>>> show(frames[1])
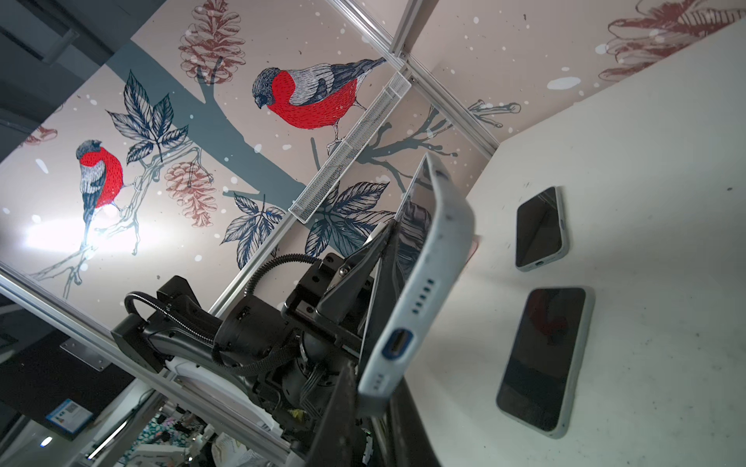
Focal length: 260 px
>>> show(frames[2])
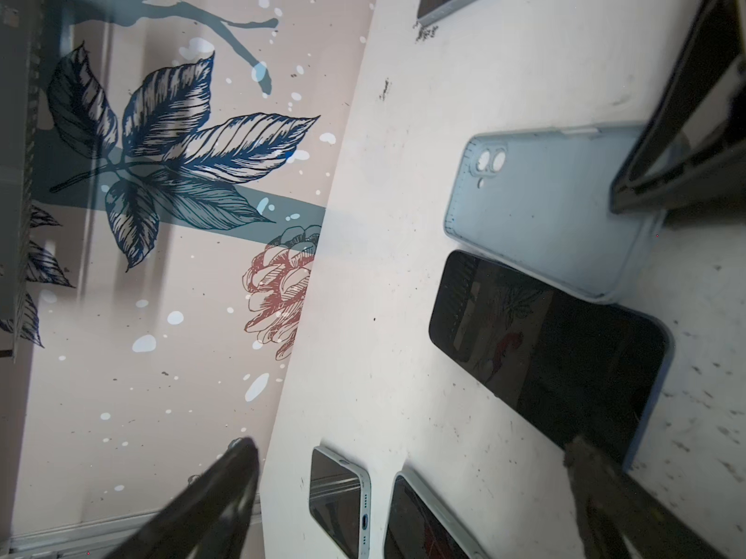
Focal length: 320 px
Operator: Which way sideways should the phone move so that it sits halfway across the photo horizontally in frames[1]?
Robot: Left.
